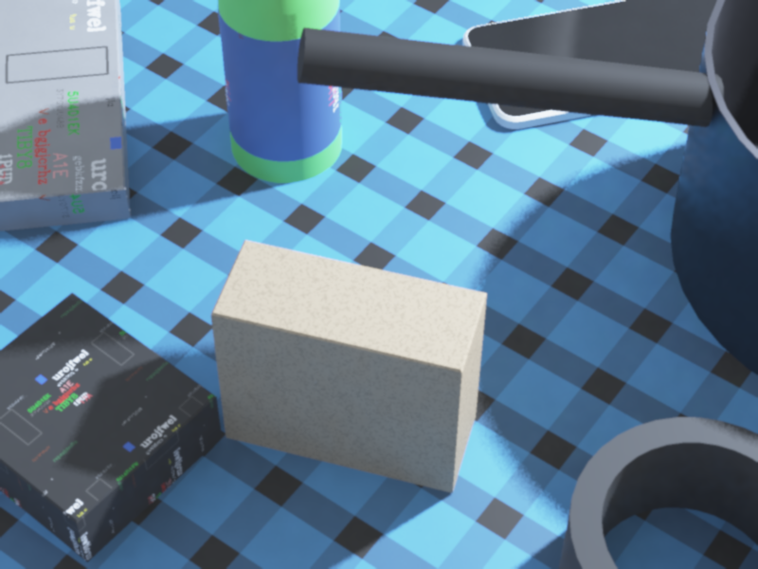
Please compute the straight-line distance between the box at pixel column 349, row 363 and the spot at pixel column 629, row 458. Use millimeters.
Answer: I get 114 mm.
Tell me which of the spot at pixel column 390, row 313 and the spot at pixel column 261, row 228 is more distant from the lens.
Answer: The spot at pixel column 261, row 228, by depth.
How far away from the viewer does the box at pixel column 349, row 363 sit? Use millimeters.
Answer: Roughly 593 mm from the viewpoint.
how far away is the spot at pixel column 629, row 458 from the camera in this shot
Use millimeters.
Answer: I'd say 597 mm.
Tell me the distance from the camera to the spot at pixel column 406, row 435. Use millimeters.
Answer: Estimated at 619 mm.
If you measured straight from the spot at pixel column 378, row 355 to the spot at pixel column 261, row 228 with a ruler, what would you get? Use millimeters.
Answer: 170 mm or so.
